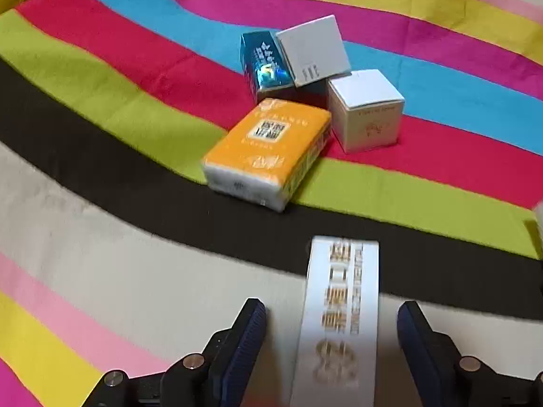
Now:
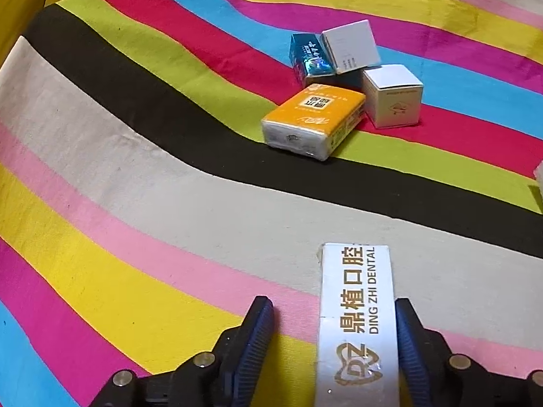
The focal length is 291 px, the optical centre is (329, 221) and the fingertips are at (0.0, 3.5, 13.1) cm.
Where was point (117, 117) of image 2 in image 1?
[40, 170]
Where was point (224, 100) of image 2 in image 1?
[160, 133]
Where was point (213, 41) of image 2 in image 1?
[147, 52]
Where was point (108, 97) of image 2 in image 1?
[29, 147]
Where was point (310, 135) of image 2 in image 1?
[260, 184]
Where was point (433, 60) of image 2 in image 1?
[413, 58]
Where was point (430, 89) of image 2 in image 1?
[411, 95]
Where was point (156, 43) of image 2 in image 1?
[78, 67]
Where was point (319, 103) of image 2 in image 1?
[272, 132]
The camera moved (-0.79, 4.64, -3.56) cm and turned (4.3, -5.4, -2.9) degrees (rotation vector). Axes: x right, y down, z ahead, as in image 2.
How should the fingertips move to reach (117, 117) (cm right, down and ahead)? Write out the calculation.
In image 1: (40, 170)
Lens distortion: too large to triangulate
Depth by eye: about 16.5 cm
Right of the camera: about -16.0 cm
Down from the camera: about -7.9 cm
From the fingertips = (right, down, depth) - fingertips = (-16.0, -7.9, 16.5) - (0.0, 3.5, 13.1) = (-16.0, -11.4, 3.4) cm
If I closed now, would that point be between the fingertips? no
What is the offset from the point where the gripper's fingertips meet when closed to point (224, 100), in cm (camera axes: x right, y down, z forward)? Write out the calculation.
In image 1: (160, 133)
Lens distortion: significant, but it mostly cancels in the depth
With the camera's turn undone = (160, 133) rotated by (-4.3, 5.4, 2.9) degrees = (201, 153)
Disparity in y = 153 - 100 = 53 px
Pixels from centre = 153 - 221 = -68 px
Depth = (focal length * move down - pixels from centre * move ahead) / disparity = (291 * 4.64 - (-68) * (-3.56)) / 53 = (1350.24 - 242.08) / 53 = 1108.16 / 53 = 20.9 cm
Right of the camera: about -8.4 cm
Down from the camera: about -9.7 cm
From the fingertips = (right, down, depth) - fingertips = (-8.4, -9.7, 20.9) - (0.0, 3.5, 13.1) = (-8.4, -13.2, 7.8) cm
If I closed now, would that point be between the fingertips? no
